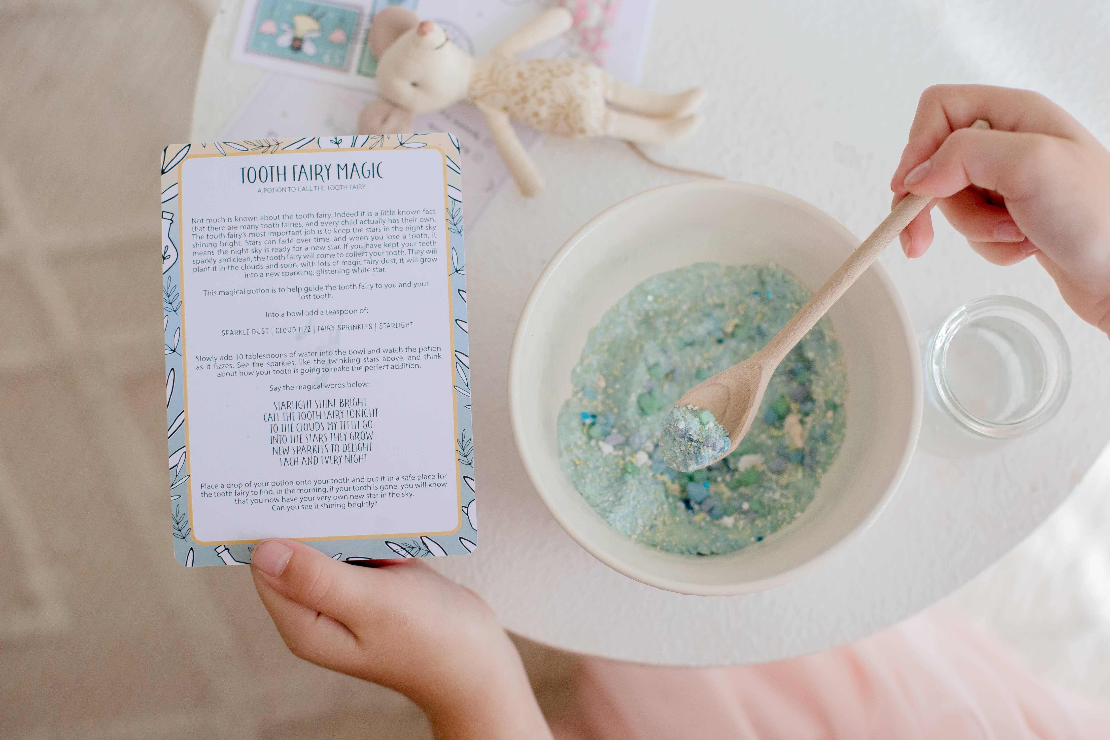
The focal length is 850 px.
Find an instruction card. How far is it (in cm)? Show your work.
Location: (315, 346)
Endpoints: (305, 140), (332, 556)
Apparent size = √((332 − 305)² + (556 − 140)²) = 417 px
True size ≈ 19.8 cm
Depth = focal length × true size / apparent size = 850 × 19.8 / 417 = 40.4 cm
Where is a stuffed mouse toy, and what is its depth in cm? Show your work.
Location: (512, 90)
Endpoints: (379, 67), (698, 123)
Apparent size = √((698 − 379)² + (123 − 67)²) = 324 px
True size ≈ 18.7 cm
Depth = focal length × true size / apparent size = 850 × 18.7 / 324 = 49.1 cm
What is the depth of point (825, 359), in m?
0.48
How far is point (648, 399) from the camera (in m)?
0.49
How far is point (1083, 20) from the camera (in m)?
0.51
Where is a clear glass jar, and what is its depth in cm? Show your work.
Location: (997, 369)
Endpoints: (925, 382), (1070, 354)
Apparent size = √((1070 − 925)² + (382 − 354)²) = 148 px
True size ≈ 8.5 cm
Depth = focal length × true size / apparent size = 850 × 8.5 / 148 = 48.8 cm
